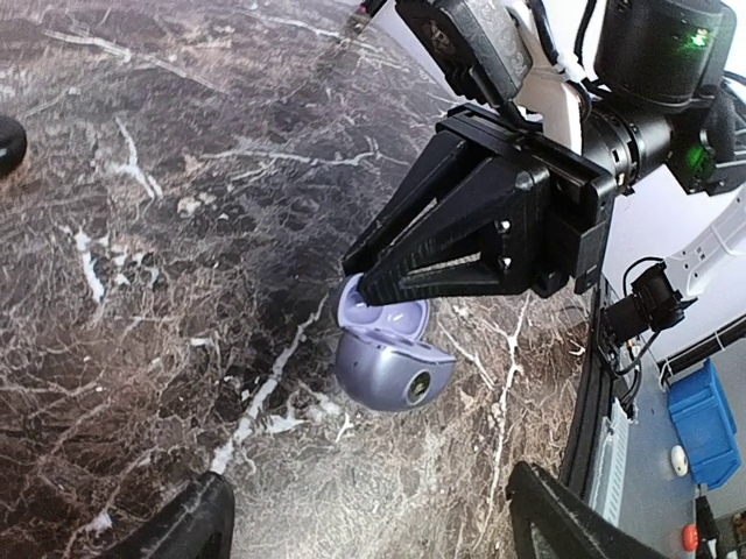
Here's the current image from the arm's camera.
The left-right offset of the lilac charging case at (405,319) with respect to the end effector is 0.6 in right.
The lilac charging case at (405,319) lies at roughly 7.1 in from the camera.
